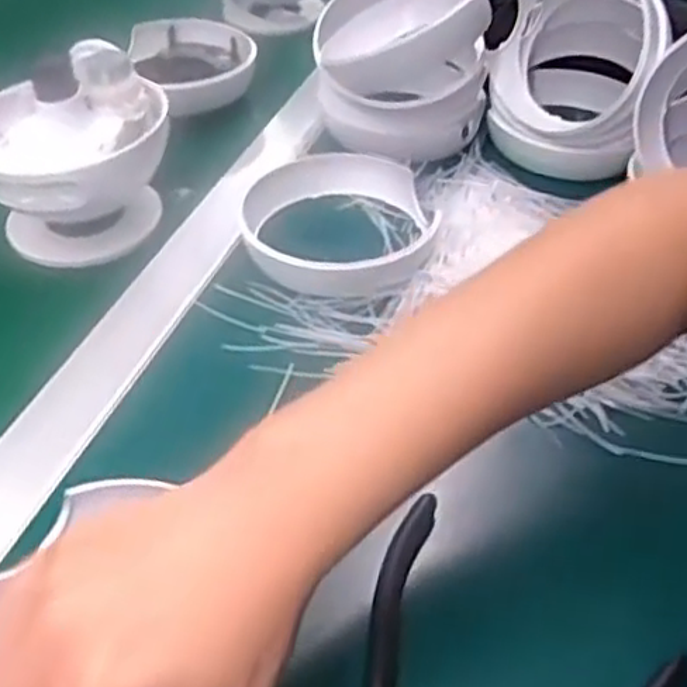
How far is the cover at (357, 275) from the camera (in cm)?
53.5
